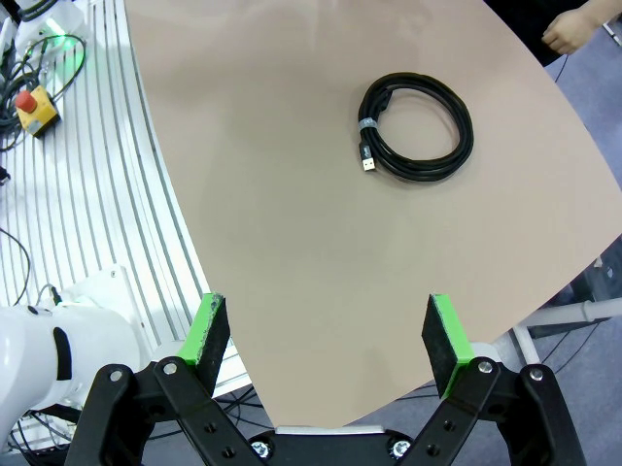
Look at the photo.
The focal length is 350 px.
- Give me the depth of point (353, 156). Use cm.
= 39.3
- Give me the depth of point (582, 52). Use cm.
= 163.7
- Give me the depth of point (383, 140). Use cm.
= 39.9
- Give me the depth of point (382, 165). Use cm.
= 39.0
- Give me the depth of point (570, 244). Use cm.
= 37.7
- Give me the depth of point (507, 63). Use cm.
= 44.1
